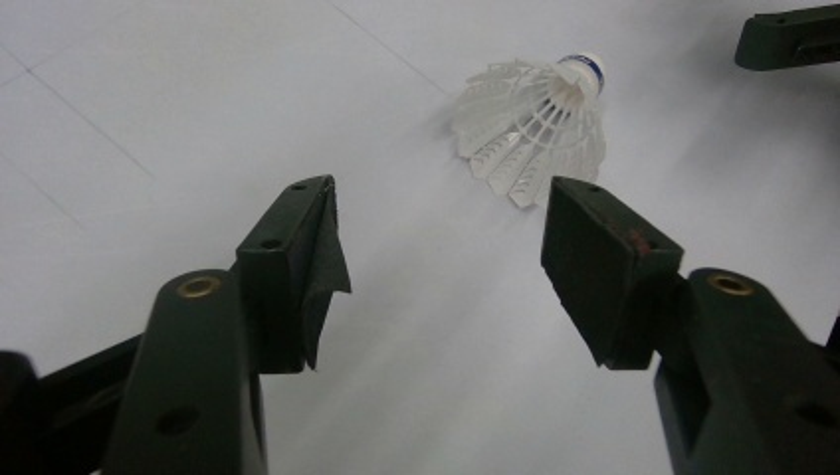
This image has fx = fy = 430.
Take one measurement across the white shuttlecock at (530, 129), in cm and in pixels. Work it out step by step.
Physical span ≈ 6.1 cm
Endpoints: (524, 61), (537, 203)
Apparent span = √((537 - 524)² + (203 - 61)²) = 143 px
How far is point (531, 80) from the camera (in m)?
0.195
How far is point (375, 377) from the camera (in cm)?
16.2
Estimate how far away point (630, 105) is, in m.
0.223
